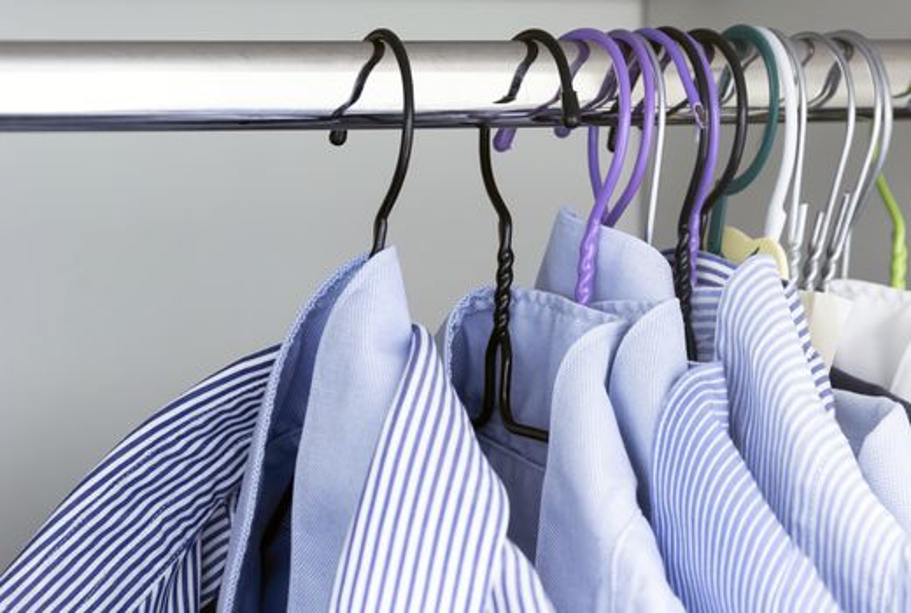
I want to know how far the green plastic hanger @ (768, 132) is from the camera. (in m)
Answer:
0.659 meters
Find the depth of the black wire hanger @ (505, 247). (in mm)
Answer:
614 millimeters
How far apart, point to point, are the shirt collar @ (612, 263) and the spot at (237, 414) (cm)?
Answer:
12.1 centimeters
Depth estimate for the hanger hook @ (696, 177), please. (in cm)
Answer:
61.8 centimeters
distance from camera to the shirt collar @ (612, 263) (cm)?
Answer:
60.6 centimeters
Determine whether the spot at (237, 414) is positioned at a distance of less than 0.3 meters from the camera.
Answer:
no
